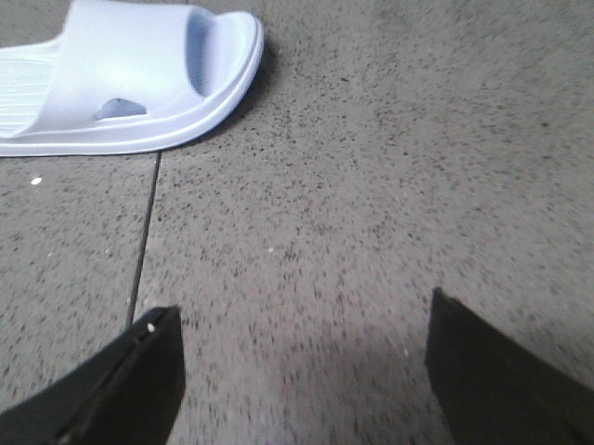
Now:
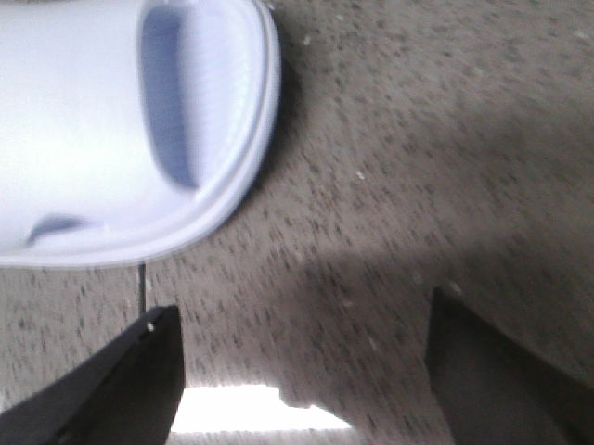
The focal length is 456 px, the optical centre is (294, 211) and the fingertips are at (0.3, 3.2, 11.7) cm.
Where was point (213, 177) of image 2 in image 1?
[217, 89]
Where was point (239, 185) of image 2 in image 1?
[232, 99]
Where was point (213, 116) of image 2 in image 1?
[220, 63]
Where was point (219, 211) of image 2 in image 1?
[217, 112]
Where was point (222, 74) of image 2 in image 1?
[229, 46]
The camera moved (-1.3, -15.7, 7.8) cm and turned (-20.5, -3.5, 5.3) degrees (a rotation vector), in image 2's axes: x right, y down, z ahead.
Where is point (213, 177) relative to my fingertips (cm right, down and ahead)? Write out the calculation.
Same point in image 1: (217, 89)
Lens distortion: small
With the camera's turn undone = (217, 89) rotated by (20.5, 3.5, -5.3) degrees = (213, -103)
Shift in y = -103 − 177 = -280 px
Pixels from centre = -103 − 211 = -314 px
Depth = (focal length × move down − pixels from centre × move ahead) ÷ shift = (456 × (-15.7) − (-314) × 7.8) ÷ (-280) = (-7159.2 − (-2449.2)) ÷ (-280) = -4710 ÷ (-280) = 16.8 cm
Right of the camera = (x − centre x) × depth ÷ focal length = (213 − 294) × 16.8 ÷ 456 = -3.0 cm
Down from the camera = (y − centre y) × depth ÷ focal length = (177 − 211) × 16.8 ÷ 456 = -1.3 cm
Offset = (right, down, depth) − fingertips = (-3.0, -1.3, 16.8) − (0.3, 3.2, 11.7) = (-3.3, -4.5, 5.1) cm
Between the fingers? no
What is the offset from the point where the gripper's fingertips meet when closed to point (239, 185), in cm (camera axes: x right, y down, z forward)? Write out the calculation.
Same point in image 1: (232, 99)
Lens distortion: small
With the camera's turn undone = (232, 99) rotated by (20.5, 3.5, -5.3) degrees = (232, -91)
Shift in y = -91 − 185 = -276 px
Pixels from centre = -91 − 211 = -302 px
Depth = (focal length × move down − pixels from centre × move ahead) ÷ shift = (456 × (-15.7) − (-302) × 7.8) ÷ (-276) = (-7159.2 − (-2355.6)) ÷ (-276) = -4803.6 ÷ (-276) = 17.4 cm
Right of the camera = (x − centre x) × depth ÷ focal length = (239 − 294) × 17.4 ÷ 456 = -2.1 cm
Down from the camera = (y − centre y) × depth ÷ focal length = (185 − 211) × 17.4 ÷ 456 = -1.0 cm
Offset = (right, down, depth) − fingertips = (-2.1, -1.0, 17.4) − (0.3, 3.2, 11.7) = (-2.4, -4.2, 5.7) cm
Between the fingers? no
